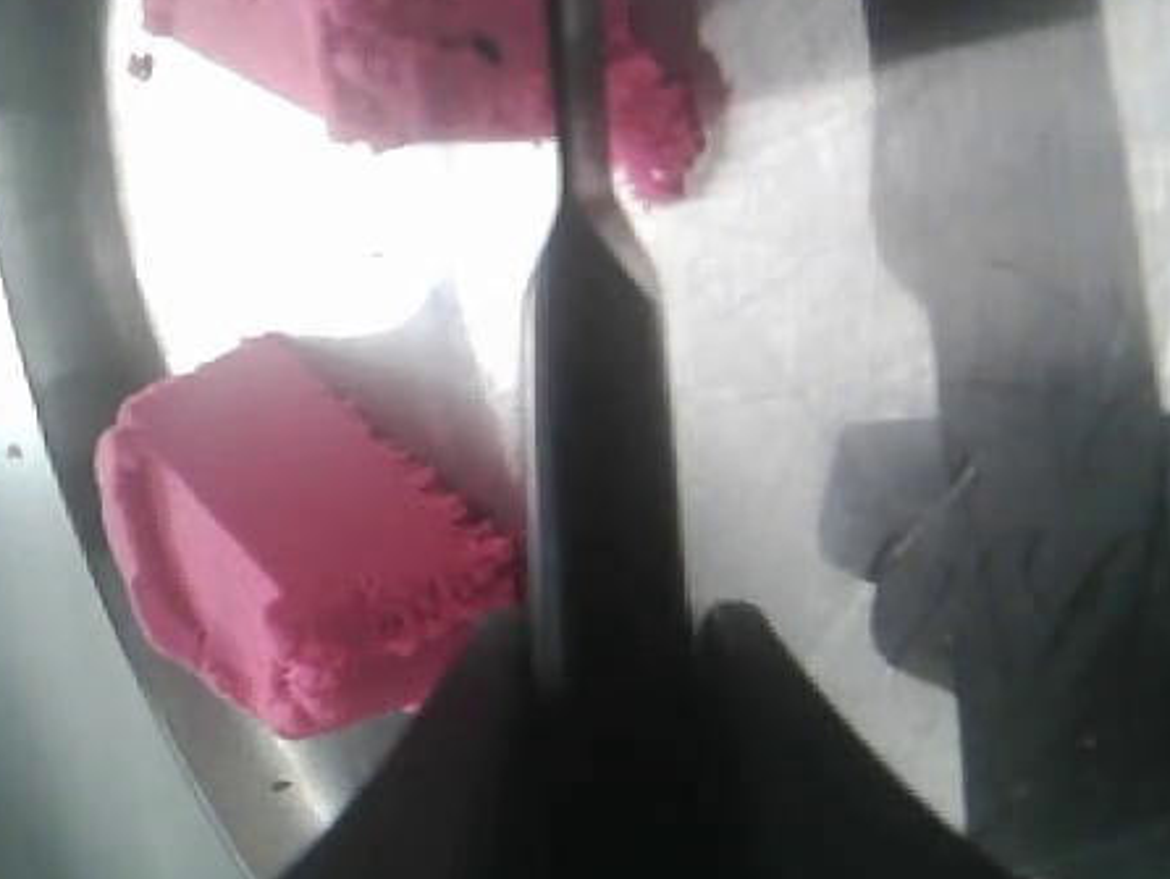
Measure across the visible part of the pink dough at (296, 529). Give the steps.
Physical size ≈ 4.5 cm
Endpoints: (182, 659), (378, 437)
Size in the image = √((378 − 182)² + (659 − 437)²) = 296 px
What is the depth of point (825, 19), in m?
0.118
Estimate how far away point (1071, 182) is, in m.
0.102
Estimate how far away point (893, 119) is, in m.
0.114
